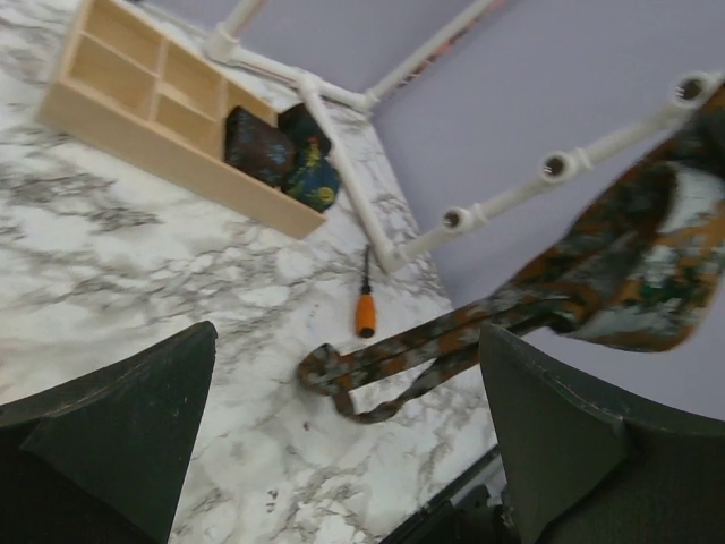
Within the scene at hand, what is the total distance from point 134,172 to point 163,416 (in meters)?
0.410

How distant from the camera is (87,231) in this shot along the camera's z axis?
384 mm

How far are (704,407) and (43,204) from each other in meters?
0.871

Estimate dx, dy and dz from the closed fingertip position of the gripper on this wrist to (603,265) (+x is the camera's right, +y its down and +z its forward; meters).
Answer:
(0.143, -0.026, 0.105)

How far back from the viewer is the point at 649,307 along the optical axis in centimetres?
23.8

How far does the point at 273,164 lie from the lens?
499mm

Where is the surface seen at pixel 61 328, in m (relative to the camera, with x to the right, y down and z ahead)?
(-0.233, 0.039, 0.336)

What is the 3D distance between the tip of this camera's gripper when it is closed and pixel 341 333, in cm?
43.3

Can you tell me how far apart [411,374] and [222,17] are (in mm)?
599

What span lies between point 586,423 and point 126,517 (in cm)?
9.5

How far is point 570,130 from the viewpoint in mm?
764

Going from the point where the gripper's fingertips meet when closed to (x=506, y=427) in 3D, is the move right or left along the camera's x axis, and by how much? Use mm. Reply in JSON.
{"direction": "right", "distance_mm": 45}

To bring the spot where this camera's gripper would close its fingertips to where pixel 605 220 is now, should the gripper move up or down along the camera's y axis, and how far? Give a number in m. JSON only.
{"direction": "up", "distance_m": 0.053}

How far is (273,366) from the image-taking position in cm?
47.0

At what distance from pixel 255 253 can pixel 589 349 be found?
0.578 meters

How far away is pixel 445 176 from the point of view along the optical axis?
2.961ft

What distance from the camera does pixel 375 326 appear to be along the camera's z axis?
23.58 inches

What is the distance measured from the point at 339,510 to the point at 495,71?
0.792m

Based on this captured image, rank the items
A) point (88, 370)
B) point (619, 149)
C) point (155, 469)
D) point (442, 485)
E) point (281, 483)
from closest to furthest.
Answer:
1. point (155, 469)
2. point (88, 370)
3. point (281, 483)
4. point (619, 149)
5. point (442, 485)

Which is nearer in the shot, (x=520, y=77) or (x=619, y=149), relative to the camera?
(x=619, y=149)

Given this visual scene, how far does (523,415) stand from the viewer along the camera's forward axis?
0.108 metres

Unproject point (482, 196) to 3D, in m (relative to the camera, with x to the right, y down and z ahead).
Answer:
(0.224, -0.156, 0.859)

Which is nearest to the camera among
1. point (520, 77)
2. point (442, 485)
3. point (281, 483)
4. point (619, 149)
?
point (281, 483)

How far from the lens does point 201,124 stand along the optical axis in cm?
50.8

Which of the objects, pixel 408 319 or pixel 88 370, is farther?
pixel 408 319

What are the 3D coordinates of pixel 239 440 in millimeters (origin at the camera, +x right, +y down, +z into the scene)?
(-116, 148, 403)

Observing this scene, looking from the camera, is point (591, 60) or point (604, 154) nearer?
point (604, 154)
